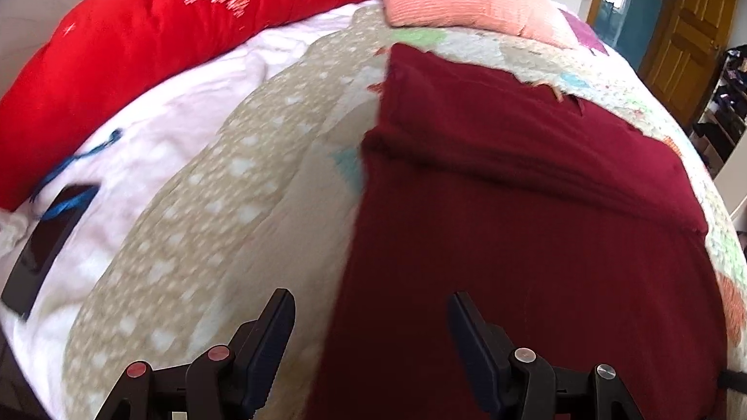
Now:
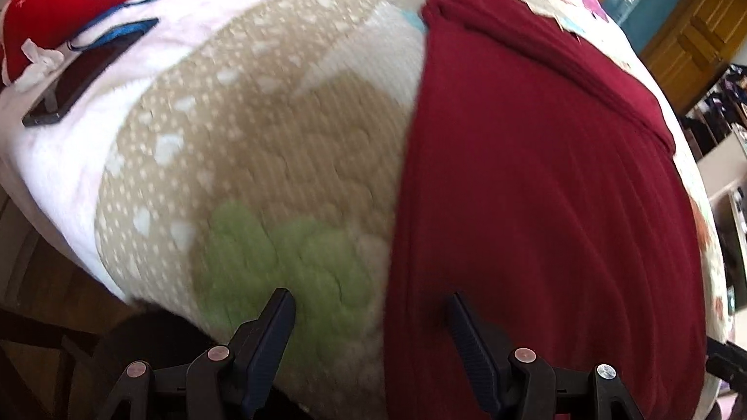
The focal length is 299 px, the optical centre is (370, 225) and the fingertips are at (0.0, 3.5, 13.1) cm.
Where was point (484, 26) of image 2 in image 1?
[441, 160]
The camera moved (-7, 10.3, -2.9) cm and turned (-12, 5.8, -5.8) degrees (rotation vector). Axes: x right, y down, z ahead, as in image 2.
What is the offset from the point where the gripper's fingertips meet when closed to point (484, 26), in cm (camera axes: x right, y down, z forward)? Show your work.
Match in image 1: (441, 160)
Lens distortion: too large to triangulate
Estimated depth ~ 22.0 cm
Right of the camera ~ 10.7 cm
Down from the camera ~ -18.7 cm
From the fingertips = (right, down, depth) - fingertips = (10.7, -18.7, 22.0) - (0.0, 3.5, 13.1) = (10.7, -22.2, 8.9) cm
Is that point where the fingertips would close? no
